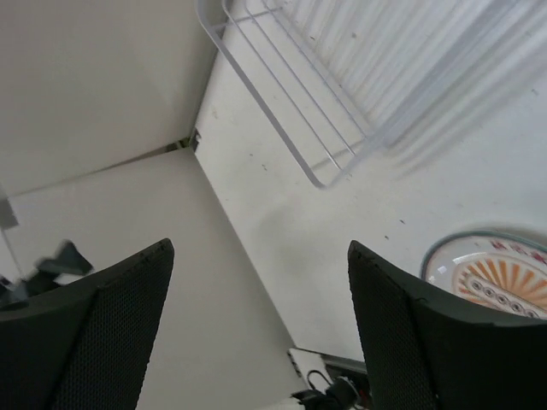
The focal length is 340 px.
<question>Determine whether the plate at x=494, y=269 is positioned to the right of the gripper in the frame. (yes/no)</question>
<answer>Yes</answer>
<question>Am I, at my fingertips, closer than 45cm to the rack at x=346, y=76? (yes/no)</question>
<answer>Yes</answer>
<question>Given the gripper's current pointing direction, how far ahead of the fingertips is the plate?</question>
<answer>10.1cm</answer>
